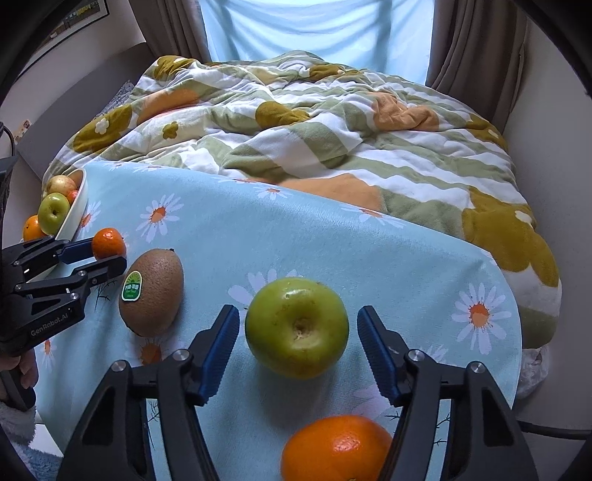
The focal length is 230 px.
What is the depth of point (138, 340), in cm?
13.7
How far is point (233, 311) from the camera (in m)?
0.107
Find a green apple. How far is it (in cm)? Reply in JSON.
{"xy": [296, 326], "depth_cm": 9.4}
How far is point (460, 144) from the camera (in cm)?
46.0
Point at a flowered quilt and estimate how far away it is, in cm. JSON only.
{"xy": [381, 144], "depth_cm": 50.2}
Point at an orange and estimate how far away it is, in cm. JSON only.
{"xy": [107, 242], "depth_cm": 14.7}
